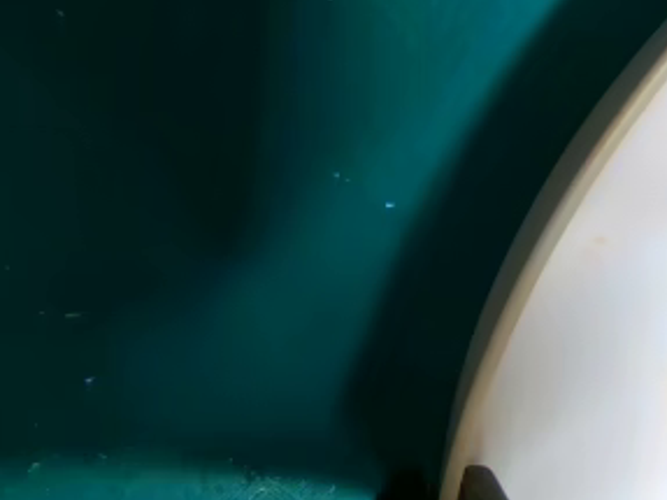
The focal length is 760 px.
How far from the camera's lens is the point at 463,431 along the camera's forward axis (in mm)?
95

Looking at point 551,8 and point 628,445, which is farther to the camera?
point 628,445

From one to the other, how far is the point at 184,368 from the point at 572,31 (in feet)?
0.191

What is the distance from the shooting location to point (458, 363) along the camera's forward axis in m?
0.094

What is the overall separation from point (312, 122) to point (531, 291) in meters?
0.033

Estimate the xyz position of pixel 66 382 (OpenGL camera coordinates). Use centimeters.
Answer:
(-2.9, -1.5, -9.0)

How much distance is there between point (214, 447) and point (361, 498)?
21 mm

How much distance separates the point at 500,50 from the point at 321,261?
0.031 m

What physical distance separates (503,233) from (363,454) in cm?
3.4

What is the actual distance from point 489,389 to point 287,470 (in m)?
0.028

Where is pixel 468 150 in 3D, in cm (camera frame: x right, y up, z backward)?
(1.5, 1.1, -8.4)

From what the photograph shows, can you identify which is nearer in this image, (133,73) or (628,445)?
(133,73)

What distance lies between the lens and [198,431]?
3.71 inches

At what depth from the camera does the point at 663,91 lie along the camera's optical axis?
8.2 cm

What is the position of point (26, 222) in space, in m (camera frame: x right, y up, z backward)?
(-0.031, 0.003, -0.082)

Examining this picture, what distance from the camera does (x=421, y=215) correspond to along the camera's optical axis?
0.086 m

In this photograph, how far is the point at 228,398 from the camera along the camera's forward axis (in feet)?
0.305

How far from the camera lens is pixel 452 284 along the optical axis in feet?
0.296

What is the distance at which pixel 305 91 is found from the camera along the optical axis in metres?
0.080

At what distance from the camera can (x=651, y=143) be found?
0.084 metres
